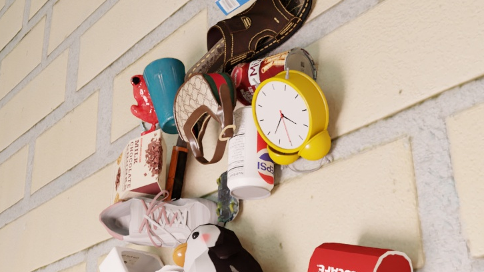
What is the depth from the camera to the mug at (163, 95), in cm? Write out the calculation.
Edges: (174, 58), (164, 132)
Physical size across the view: about 13.4 cm
Size in pixels = sqrt((174 - 164)^2 + (132 - 58)^2) = 75 px
Focal length: about 610 px
Depth = focal length * physical size / size in pixels = 610 * 13.4 / 75 = 109.0 cm
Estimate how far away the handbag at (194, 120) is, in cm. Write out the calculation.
Edges: (205, 73), (205, 164)
Physical size across the view: about 14.5 cm
Size in pixels = 164 - 73 = 91 px
Depth = focal length * physical size / size in pixels = 610 * 14.5 / 91 = 97.2 cm
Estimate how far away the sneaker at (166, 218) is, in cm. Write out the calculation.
Edges: (100, 220), (218, 220)
Physical size across the view: about 20.0 cm
Size in pixels = 218 - 100 = 118 px
Depth = focal length * physical size / size in pixels = 610 * 20.0 / 118 = 103.4 cm
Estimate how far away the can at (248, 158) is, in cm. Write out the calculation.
Edges: (251, 106), (250, 199)
Physical size across the view: about 14.4 cm
Size in pixels = sqrt((251 - 250)^2 + (199 - 106)^2) = 93 px
Depth = focal length * physical size / size in pixels = 610 * 14.4 / 93 = 94.5 cm
